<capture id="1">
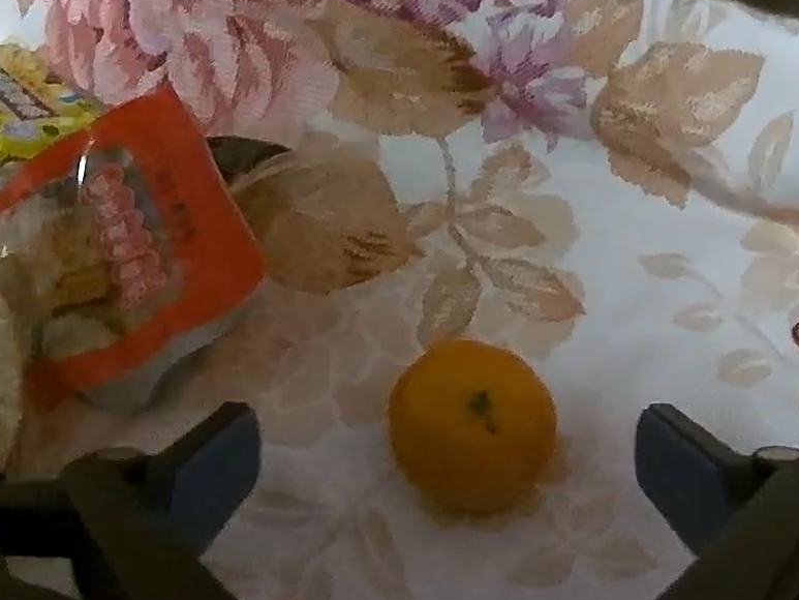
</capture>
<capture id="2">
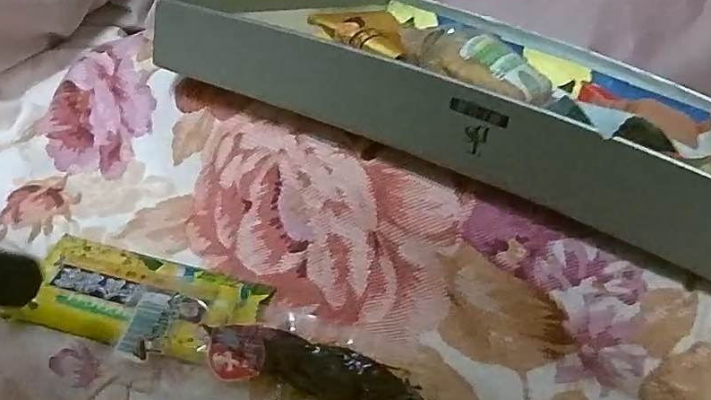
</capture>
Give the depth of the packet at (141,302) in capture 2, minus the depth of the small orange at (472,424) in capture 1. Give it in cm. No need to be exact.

11 cm.

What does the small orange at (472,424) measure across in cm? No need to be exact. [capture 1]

4 cm.

